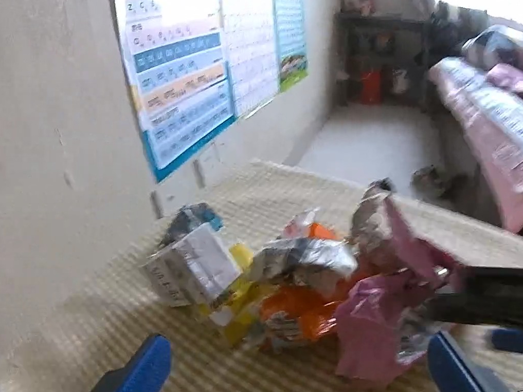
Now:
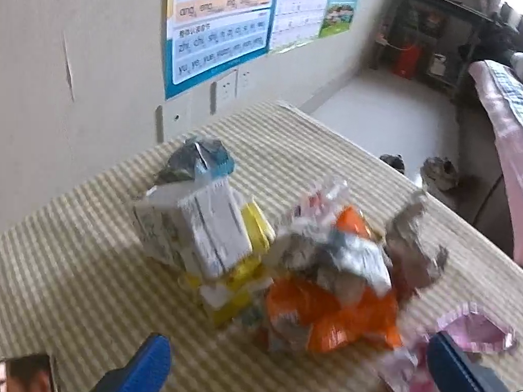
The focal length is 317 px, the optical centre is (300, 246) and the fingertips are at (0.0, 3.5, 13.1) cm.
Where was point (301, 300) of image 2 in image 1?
[287, 302]
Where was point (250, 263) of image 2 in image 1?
[244, 285]
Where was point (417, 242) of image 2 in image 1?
[378, 230]
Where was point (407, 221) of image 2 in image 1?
[364, 216]
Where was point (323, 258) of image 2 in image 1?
[292, 262]
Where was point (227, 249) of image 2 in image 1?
[221, 275]
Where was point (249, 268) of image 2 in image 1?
[244, 290]
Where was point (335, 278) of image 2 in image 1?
[307, 275]
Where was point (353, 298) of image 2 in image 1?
[329, 289]
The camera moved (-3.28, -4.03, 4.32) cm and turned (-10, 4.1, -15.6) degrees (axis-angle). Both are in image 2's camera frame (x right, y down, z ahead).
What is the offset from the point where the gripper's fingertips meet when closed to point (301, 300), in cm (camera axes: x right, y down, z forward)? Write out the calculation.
Same point in image 1: (287, 302)
Lens distortion: small
Without the rotation = (287, 302) rotated by (10, -4.1, 15.6) degrees = (258, 238)
Parallax in y = 238 - 300 = -62 px
Pixels from centre = 238 - 246 = -8 px
Depth = (focal length * move down - pixels from centre * move ahead) / parallax = (317 * (-4.03) - (-8) * 4.32) / (-62) = (-1277.51 - (-34.56)) / (-62) = -1242.95 / (-62) = 20.0 cm
Right of the camera = (x - centre x) * depth / focal length = (301 - 300) * 20.0 / 317 = 0.1 cm
Down from the camera = (y - centre y) * depth / focal length = (300 - 246) * 20.0 / 317 = 3.4 cm
Offset = (right, down, depth) - fingertips = (0.1, 3.4, 20.0) - (0.0, 3.5, 13.1) = (0.1, -0.1, 6.9) cm
Between the fingers? no
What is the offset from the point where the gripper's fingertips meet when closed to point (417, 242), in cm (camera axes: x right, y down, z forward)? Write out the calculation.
Same point in image 1: (378, 230)
Lens distortion: too large to triangulate
Depth by eye: about 23.4 cm
Right of the camera: about 9.1 cm
Down from the camera: about -0.3 cm
Offset = (right, down, depth) - fingertips = (9.1, -0.3, 23.4) - (0.0, 3.5, 13.1) = (9.1, -3.8, 10.3) cm
Between the fingers? no
